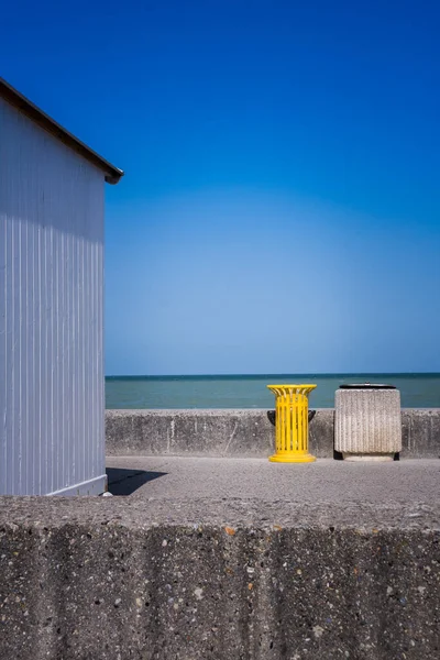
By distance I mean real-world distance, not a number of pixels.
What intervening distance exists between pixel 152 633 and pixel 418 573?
857 millimetres

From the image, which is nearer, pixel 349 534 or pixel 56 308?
pixel 349 534

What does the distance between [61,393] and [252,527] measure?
16.9 ft

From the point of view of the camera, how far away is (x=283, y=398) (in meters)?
11.3

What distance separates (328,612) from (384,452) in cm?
924

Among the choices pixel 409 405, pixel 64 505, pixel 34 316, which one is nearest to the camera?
pixel 64 505

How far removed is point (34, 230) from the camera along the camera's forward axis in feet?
21.7

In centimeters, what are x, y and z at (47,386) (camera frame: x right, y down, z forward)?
(-169, 56, 676)

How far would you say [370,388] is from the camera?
11375mm

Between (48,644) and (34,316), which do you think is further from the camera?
(34,316)

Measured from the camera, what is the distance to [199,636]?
2182 millimetres

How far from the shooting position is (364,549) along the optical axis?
2.13m

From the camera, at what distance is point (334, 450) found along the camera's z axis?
37.6 ft

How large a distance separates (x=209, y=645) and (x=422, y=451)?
31.9 feet

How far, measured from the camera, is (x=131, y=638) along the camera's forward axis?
220 cm

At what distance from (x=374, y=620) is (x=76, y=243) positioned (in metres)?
6.08

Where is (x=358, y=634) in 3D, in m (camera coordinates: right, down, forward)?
(0.42, 0.93, 2.11)

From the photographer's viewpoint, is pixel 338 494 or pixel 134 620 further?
pixel 338 494

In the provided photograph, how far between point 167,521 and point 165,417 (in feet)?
31.5

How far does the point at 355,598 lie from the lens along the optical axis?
2121 millimetres

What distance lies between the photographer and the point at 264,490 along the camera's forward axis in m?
8.09

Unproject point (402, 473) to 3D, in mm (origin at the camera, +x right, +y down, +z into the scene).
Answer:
(2522, 1989, 9539)

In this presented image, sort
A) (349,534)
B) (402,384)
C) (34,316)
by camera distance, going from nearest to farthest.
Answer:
(349,534), (34,316), (402,384)
